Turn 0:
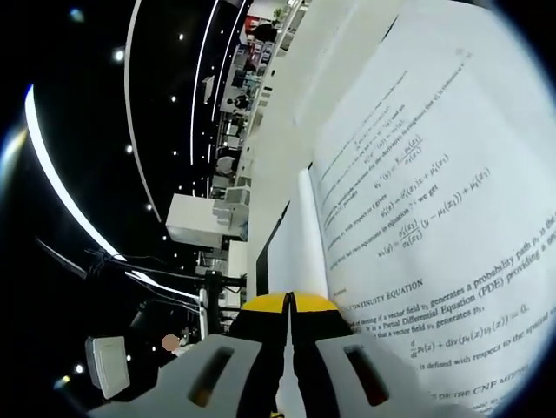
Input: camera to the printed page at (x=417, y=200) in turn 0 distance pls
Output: 0.2 feet.
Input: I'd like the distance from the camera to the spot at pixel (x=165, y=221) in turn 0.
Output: 13.2 feet.
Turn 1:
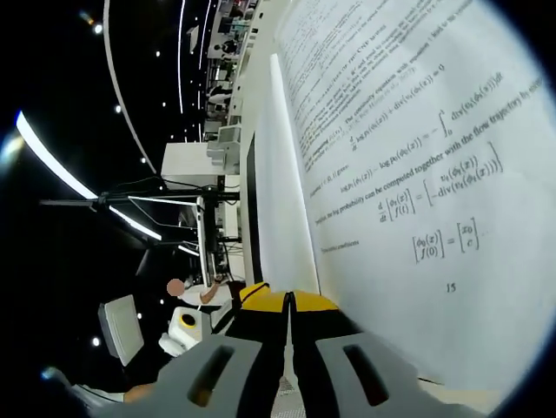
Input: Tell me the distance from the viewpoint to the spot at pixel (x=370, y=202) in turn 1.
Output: 0.2 feet.
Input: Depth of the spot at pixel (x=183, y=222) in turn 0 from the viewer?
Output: 12.9 feet.
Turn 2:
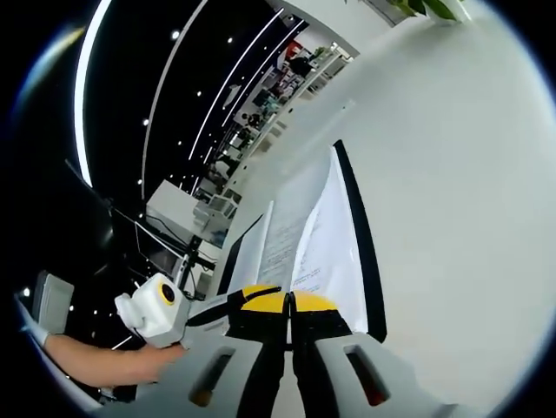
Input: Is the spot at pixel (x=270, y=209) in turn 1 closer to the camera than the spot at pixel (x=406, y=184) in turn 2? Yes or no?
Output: No.
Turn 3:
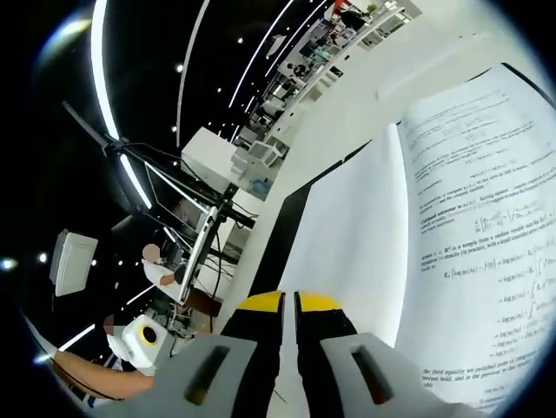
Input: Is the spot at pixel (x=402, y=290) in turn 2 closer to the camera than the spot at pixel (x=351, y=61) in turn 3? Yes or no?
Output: Yes.
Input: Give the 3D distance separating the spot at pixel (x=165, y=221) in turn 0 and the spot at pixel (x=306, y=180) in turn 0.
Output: 16.3 feet.
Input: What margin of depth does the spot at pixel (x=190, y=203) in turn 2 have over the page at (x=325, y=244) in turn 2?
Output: 13.3 feet.
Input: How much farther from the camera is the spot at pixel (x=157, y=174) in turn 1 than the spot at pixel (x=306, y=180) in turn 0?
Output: 11.8 feet.
